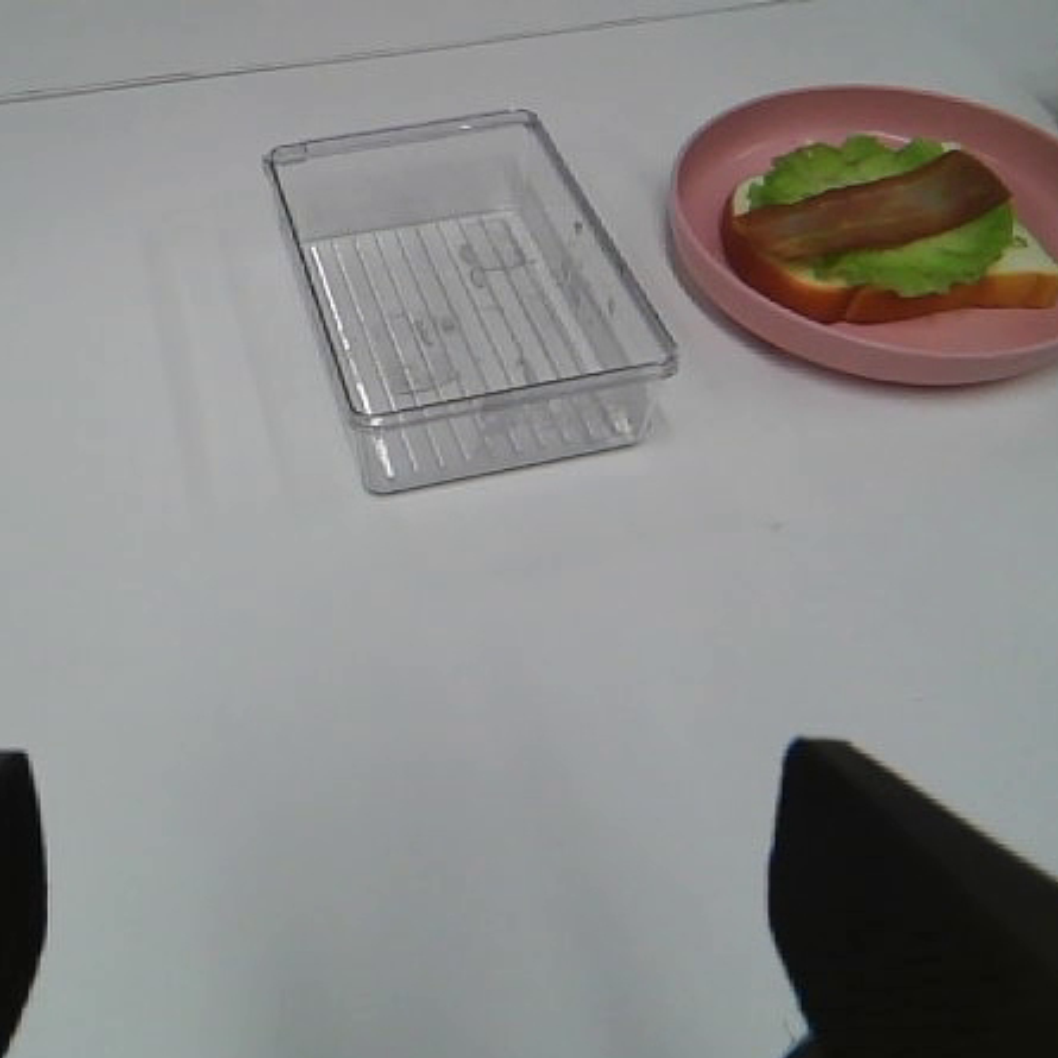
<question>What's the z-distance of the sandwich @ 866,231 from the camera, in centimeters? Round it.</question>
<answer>53cm</answer>
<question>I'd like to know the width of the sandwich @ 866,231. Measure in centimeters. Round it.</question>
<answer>13cm</answer>
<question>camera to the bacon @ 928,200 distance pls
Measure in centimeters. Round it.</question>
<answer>54cm</answer>
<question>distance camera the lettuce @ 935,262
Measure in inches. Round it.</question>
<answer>21in</answer>
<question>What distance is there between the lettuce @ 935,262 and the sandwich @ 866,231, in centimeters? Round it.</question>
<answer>3cm</answer>
